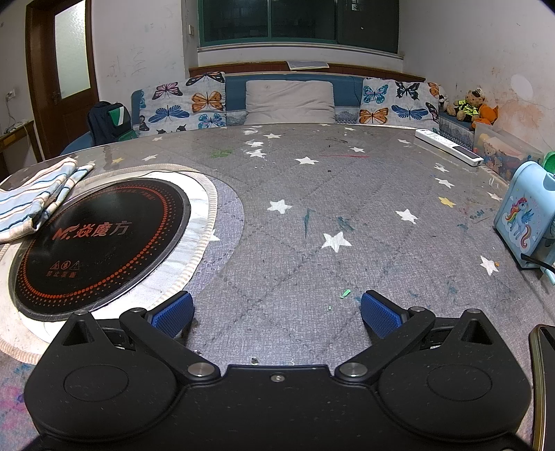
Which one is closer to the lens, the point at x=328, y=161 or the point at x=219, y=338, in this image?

The point at x=219, y=338

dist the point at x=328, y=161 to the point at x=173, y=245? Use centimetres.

About 21.9 cm

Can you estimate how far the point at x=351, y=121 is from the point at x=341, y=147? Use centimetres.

About 149.3 cm

